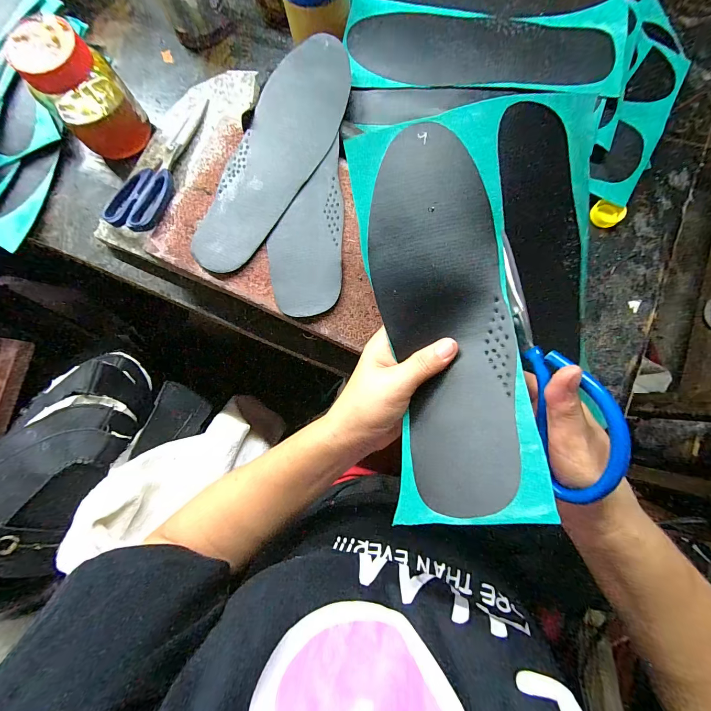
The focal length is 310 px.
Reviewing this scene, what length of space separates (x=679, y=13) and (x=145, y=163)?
690 mm

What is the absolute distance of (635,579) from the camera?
0.672ft

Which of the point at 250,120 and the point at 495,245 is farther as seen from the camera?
the point at 250,120

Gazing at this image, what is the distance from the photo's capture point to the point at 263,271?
318 mm

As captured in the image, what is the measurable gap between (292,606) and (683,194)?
21.50 inches

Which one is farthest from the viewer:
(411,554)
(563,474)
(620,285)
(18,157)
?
(18,157)

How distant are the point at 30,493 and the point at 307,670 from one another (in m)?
0.403

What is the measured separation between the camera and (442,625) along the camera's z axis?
21.9 centimetres

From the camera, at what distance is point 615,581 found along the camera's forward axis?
22.2 centimetres

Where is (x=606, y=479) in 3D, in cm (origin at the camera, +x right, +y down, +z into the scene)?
(14.8, 7.3, 18.5)

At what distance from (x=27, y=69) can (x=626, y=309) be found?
63.0 cm

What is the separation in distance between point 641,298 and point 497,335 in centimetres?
22.9

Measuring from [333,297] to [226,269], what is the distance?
0.111 metres

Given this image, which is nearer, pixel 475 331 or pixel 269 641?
pixel 269 641

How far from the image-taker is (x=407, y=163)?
0.234 meters

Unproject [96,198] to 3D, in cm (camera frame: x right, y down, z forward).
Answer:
(-32.9, -20.0, 39.8)

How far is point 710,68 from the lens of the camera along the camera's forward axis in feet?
1.212

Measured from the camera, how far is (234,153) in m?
0.338

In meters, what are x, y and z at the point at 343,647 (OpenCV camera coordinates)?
(-0.007, 0.180, 0.194)

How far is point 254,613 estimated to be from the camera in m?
0.201

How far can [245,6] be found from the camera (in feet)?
1.400

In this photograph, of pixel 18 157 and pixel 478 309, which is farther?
pixel 18 157

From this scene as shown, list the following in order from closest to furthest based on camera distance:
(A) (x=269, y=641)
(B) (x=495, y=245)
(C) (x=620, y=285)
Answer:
(A) (x=269, y=641)
(B) (x=495, y=245)
(C) (x=620, y=285)
